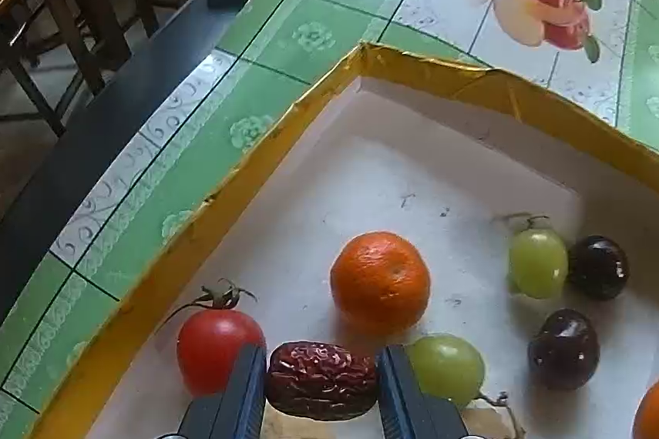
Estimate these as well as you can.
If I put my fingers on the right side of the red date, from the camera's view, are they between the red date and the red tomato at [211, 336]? No.
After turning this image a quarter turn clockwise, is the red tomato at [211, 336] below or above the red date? Above.
